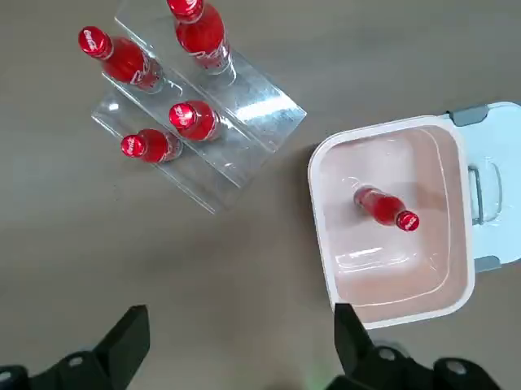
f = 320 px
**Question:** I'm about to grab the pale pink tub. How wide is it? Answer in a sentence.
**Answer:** I'd put it at 0.242 meters.

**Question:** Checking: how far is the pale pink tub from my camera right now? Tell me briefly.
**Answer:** Looks like 0.631 meters.

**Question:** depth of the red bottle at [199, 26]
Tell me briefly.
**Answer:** Roughly 0.295 meters.

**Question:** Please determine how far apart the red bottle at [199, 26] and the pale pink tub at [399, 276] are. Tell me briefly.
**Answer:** Roughly 0.573 meters.

